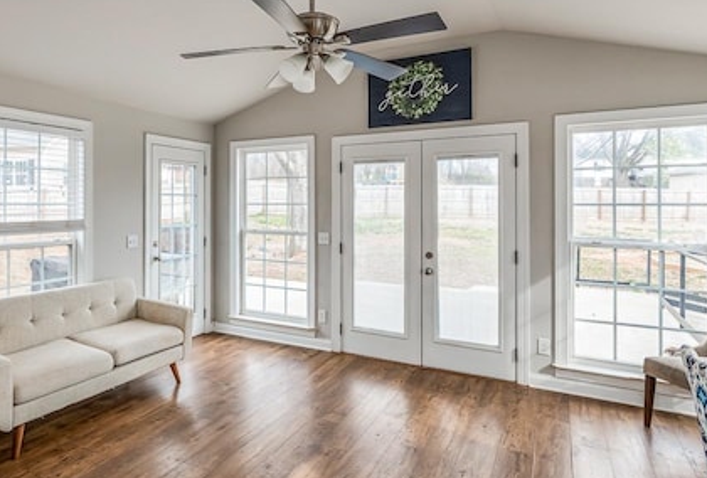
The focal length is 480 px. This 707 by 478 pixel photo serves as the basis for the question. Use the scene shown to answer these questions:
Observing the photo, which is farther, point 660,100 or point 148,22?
point 660,100

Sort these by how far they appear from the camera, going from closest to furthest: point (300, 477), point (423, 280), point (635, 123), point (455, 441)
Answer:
point (300, 477) < point (455, 441) < point (635, 123) < point (423, 280)

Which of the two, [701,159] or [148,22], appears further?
[701,159]

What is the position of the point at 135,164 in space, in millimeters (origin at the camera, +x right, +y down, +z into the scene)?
(-2021, -695, 4229)

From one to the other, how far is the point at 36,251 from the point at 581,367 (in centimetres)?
427

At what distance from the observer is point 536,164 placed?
4.04 meters

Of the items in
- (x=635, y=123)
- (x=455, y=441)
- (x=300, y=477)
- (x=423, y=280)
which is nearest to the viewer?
(x=300, y=477)

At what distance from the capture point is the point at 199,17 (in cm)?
317

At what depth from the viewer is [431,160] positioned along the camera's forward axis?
4.33 m

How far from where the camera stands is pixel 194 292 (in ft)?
16.8

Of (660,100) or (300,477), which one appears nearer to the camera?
(300,477)

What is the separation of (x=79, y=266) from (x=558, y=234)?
12.6 feet

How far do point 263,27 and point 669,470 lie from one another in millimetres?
3712

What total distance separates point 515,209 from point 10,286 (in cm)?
393

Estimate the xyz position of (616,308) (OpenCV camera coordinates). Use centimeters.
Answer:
(194, 50, 397)

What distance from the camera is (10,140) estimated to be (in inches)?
125

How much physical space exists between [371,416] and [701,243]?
2594 mm

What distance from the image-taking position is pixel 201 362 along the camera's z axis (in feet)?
14.3

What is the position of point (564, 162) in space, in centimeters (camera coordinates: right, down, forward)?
(161, -61, 396)

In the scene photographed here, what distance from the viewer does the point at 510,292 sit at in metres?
4.18

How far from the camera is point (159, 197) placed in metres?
4.54

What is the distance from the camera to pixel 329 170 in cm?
473

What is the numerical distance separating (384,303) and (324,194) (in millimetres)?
1196
